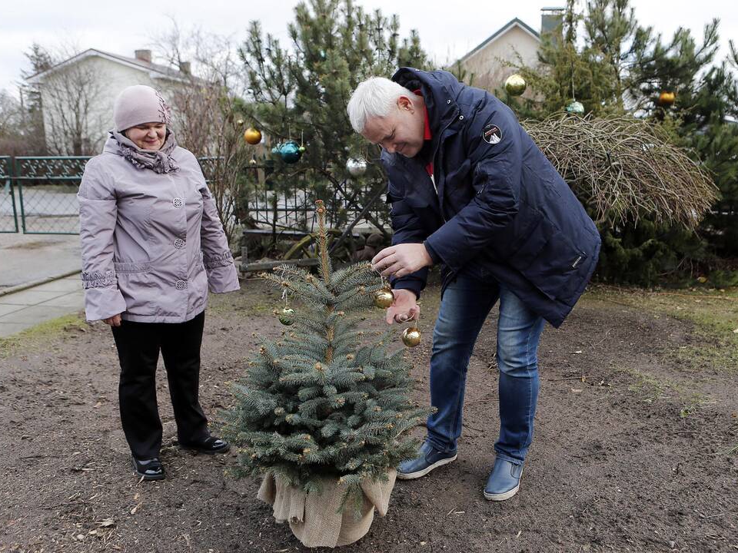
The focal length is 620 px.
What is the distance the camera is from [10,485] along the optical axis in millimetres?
2843

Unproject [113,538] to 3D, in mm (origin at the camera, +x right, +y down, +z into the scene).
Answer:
(-1006, 1034, 2466)

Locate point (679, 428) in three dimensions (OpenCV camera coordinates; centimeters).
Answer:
(168, 82, 333)

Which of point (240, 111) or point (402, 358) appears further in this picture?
point (240, 111)

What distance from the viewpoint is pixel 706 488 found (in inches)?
108

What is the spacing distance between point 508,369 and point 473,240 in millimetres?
651

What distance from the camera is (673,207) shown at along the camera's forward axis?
5.17 m

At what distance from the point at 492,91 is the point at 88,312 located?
5.91 m

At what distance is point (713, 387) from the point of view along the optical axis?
3.90 meters

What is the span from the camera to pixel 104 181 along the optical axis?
2593 mm

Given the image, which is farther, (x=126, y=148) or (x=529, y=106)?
(x=529, y=106)

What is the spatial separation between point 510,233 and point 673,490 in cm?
144

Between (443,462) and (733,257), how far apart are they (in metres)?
6.22

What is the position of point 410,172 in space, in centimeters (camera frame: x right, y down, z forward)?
(17, -42, 250)

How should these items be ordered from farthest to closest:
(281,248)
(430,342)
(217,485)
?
(281,248) → (430,342) → (217,485)

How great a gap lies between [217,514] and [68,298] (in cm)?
457

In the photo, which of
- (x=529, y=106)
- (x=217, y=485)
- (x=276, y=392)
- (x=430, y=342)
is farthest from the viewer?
(x=529, y=106)

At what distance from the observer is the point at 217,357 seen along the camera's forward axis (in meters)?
4.61

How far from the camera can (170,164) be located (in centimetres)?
278

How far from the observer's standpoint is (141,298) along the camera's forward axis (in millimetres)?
2685

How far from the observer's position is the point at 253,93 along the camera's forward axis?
22.9 feet

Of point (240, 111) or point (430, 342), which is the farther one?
point (240, 111)

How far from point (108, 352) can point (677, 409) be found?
13.1 ft
